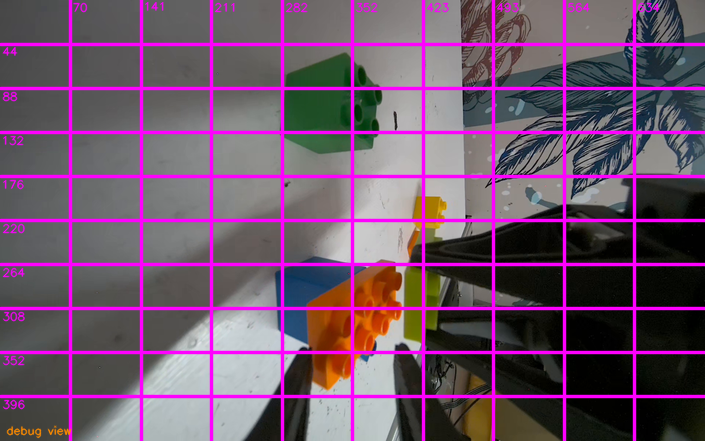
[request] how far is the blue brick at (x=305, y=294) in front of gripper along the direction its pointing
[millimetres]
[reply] roughly 30 millimeters
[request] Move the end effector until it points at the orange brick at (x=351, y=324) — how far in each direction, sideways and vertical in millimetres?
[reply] left by 0 millimeters, then up by 2 millimeters
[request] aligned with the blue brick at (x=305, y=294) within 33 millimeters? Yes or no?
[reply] yes
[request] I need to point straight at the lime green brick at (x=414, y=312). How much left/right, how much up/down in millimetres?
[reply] right by 27 millimeters, then up by 5 millimeters
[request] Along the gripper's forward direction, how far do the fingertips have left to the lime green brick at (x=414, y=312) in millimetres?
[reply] roughly 15 millimeters
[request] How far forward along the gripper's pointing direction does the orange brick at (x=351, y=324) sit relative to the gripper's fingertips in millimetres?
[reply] roughly 12 millimeters
